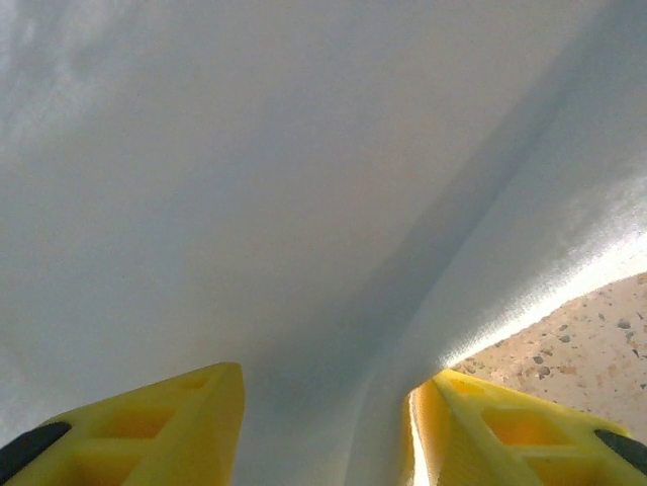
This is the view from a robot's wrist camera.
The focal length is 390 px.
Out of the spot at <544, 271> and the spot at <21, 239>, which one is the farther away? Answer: The spot at <21, 239> is the more distant one.
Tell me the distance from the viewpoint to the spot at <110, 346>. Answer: Roughly 124 mm from the viewpoint.
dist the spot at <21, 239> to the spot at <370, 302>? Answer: It's about 116 mm.
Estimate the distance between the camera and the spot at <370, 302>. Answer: Somewhere near 109 mm.
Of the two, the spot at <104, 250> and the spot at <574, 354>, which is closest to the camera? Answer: I'd say the spot at <574, 354>.
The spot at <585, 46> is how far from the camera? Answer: About 96 mm from the camera.
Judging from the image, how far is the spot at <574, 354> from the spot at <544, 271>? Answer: Close to 23 mm.
